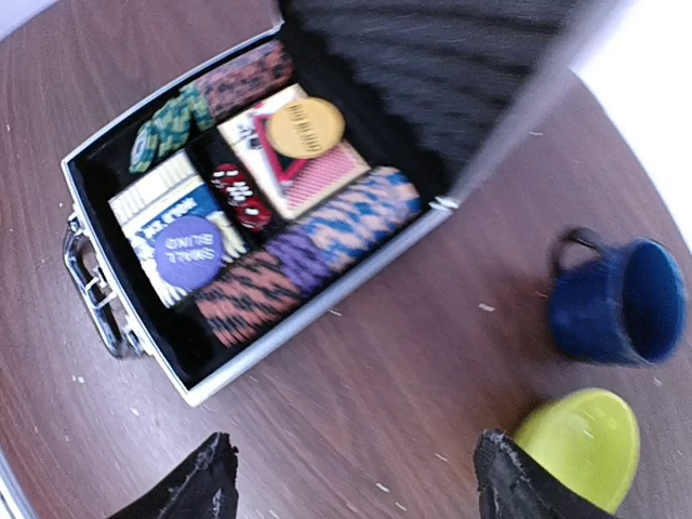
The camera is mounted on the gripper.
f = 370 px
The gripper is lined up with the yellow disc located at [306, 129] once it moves 32 mm to the left and 71 mm up.
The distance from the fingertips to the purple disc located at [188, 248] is 170 mm.
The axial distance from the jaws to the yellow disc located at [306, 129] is 183 mm.
